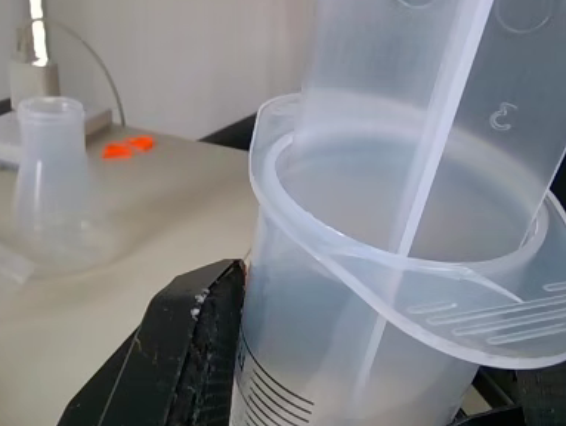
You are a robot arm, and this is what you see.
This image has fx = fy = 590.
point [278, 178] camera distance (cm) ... 8.3
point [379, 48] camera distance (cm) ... 7.0
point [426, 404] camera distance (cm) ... 8.6
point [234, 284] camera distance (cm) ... 9.5
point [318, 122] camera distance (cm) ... 8.2
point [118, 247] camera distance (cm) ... 52.1
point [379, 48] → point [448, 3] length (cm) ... 1.0
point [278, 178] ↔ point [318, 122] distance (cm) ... 1.0
